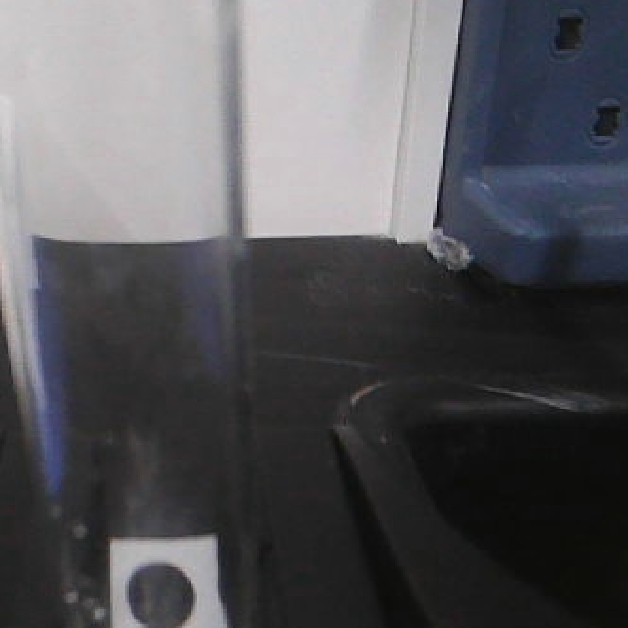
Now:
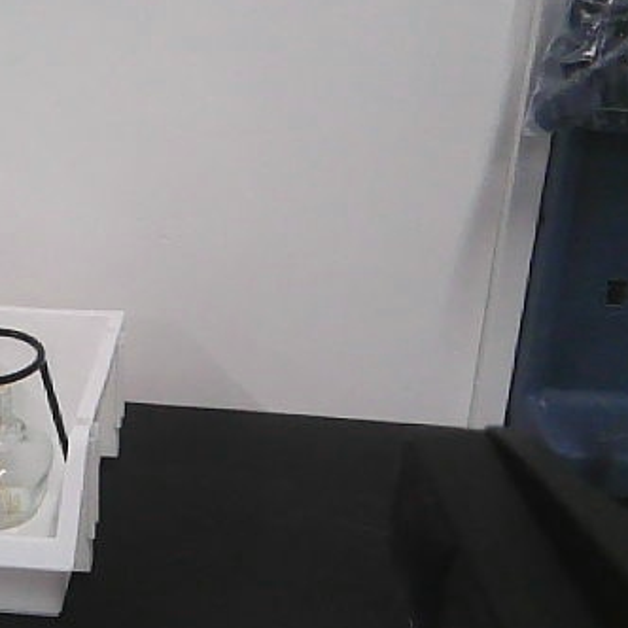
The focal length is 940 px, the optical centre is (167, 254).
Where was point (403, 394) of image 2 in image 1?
[311, 201]
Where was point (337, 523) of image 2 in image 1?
[244, 355]
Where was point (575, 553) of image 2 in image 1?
on the gripper
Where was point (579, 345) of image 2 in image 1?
[525, 107]
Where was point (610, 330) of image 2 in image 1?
[561, 83]
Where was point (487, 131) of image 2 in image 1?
out of view
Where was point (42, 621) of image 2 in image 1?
out of view
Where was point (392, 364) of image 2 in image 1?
[294, 162]
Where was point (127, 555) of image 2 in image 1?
out of view
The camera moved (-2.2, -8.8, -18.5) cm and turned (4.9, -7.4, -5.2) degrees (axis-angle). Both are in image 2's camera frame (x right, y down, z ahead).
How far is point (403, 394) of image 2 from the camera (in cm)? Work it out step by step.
Match in image 1: (311, 201)
Lens distortion: small
Corrected for the turn = (311, 201) rotated by (-4.9, 7.4, 5.2) degrees = (439, 300)
Shift in y = 300 - 394 = -94 px
Pixels from centre = 300 - 254 = 46 px
Depth = (focal length × move down - pixels from centre × move ahead) / shift = (940 × (-8.8) - 46 × (-18.5)) / (-94) = (-8272 - (-851)) / (-94) = -7421 / (-94) = 78.9 cm
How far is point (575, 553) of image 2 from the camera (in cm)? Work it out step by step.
Match in image 1: it moves with the camera, so can't triangulate
Depth by eye ≈ 8.6 cm
